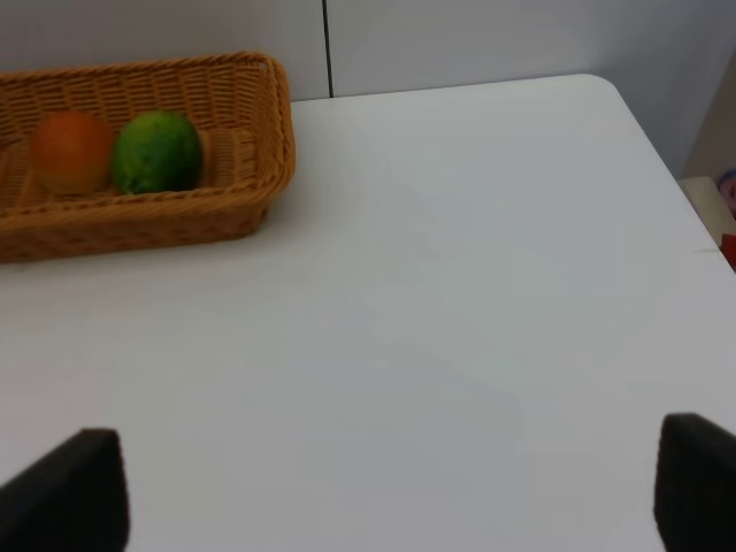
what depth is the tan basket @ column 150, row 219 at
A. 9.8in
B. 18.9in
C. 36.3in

B

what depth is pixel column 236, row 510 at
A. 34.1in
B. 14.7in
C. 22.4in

B

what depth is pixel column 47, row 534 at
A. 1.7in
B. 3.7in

B

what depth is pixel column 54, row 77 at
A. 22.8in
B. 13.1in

A

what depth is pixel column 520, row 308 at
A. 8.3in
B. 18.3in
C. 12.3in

B

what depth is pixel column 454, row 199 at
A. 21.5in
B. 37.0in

A

